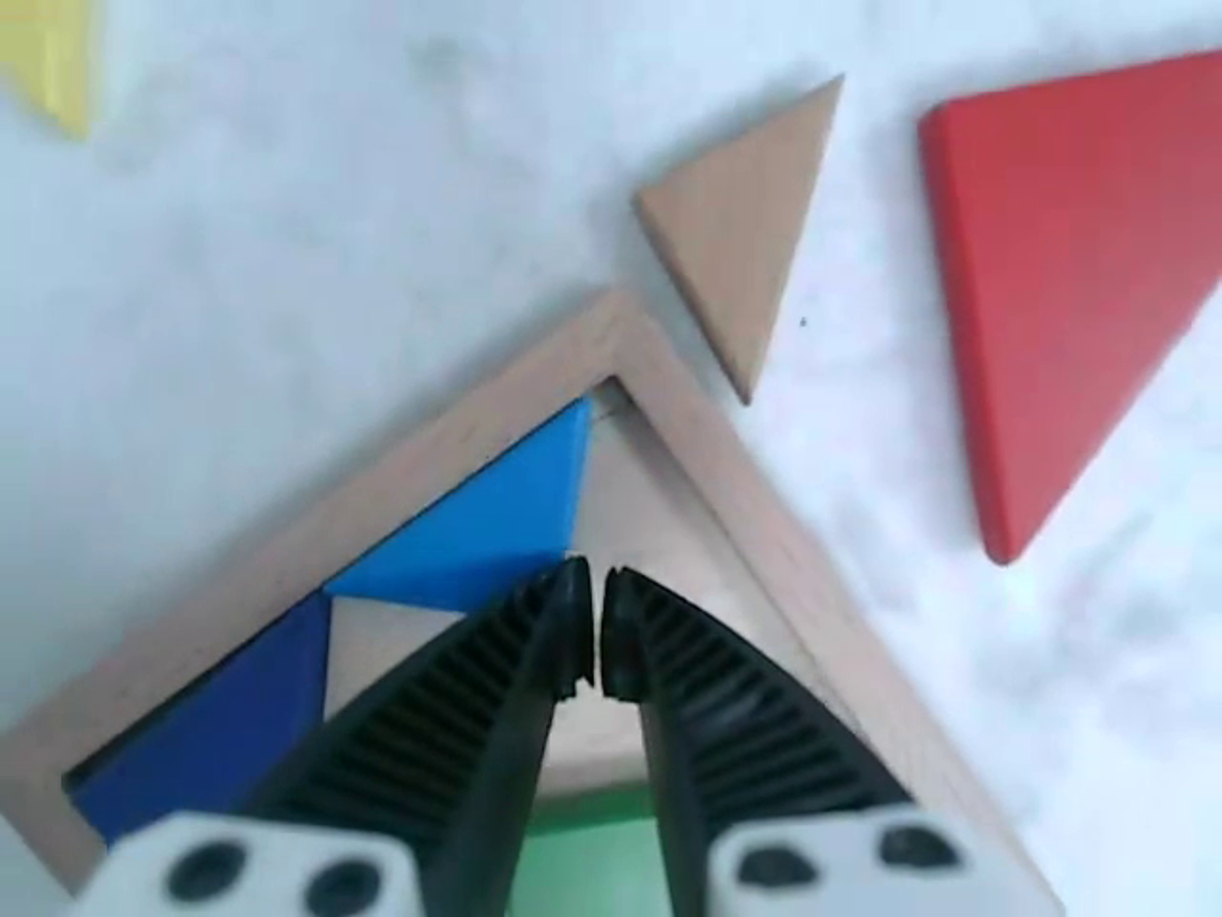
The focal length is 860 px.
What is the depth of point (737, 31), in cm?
12.2
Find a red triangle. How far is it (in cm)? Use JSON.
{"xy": [1070, 268], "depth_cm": 12.4}
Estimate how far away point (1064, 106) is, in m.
0.121
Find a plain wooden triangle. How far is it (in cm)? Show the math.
Location: (743, 214)
Endpoints: (635, 194), (798, 242)
Apparent span = sqrt((798 - 635)^2 + (242 - 194)^2) = 170 px
Physical span ≈ 2.4 cm
Depth = focal length * physical span / apparent span = 860 * 2.4 / 170 = 12.1 cm
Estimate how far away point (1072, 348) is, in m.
0.125
